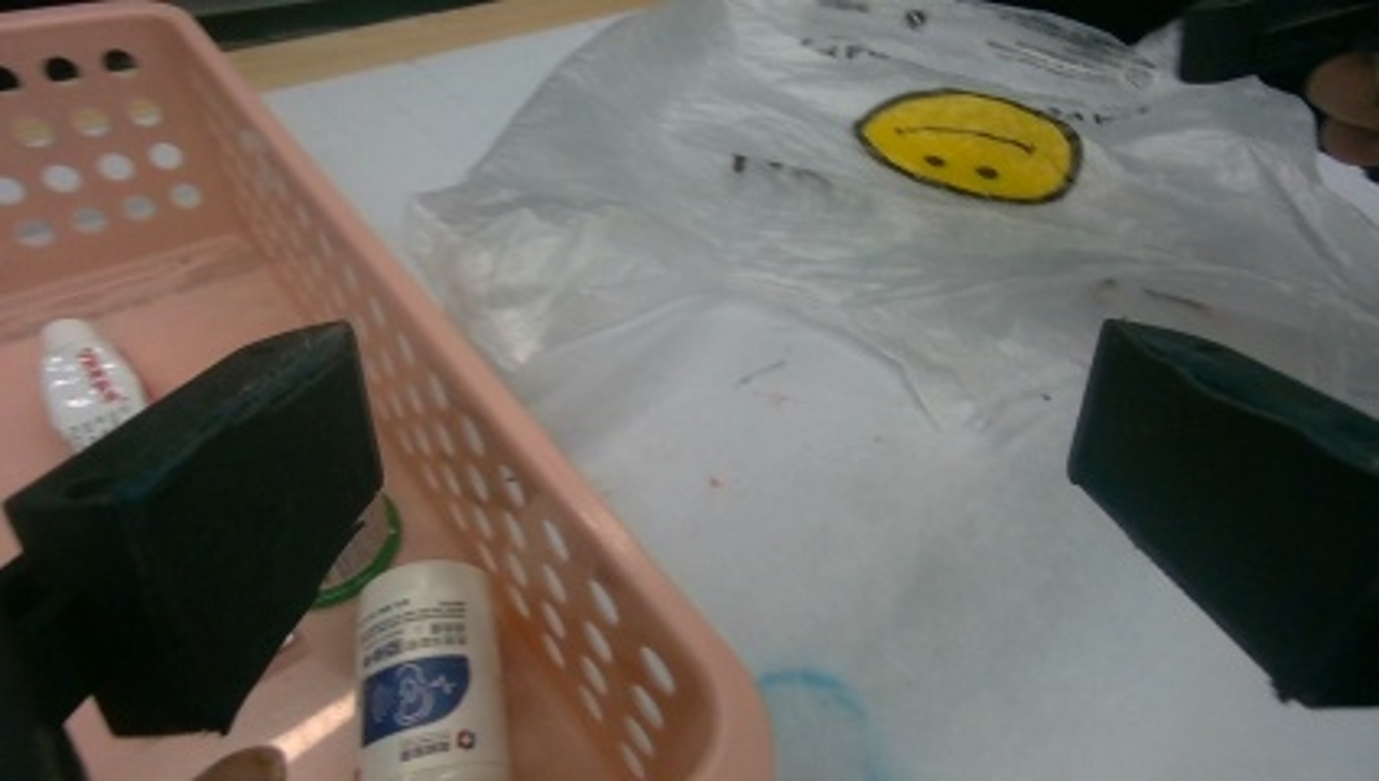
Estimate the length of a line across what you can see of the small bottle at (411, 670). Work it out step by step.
Real size ≈ 3.0 cm
Edge pixels: (356, 670), (499, 670)
Size in pixels = 499 - 356 = 143 px
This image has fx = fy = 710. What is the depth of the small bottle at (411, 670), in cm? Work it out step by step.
Depth = focal length · real size / size in pixels = 710 · 3.0 / 143 = 14.9 cm
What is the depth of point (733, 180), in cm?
33.7
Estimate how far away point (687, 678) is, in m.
0.107
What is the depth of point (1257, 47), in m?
0.219
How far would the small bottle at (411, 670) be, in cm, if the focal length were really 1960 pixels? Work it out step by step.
Depth = focal length · real size / size in pixels = 1960 · 3.0 / 143 = 41.1 cm
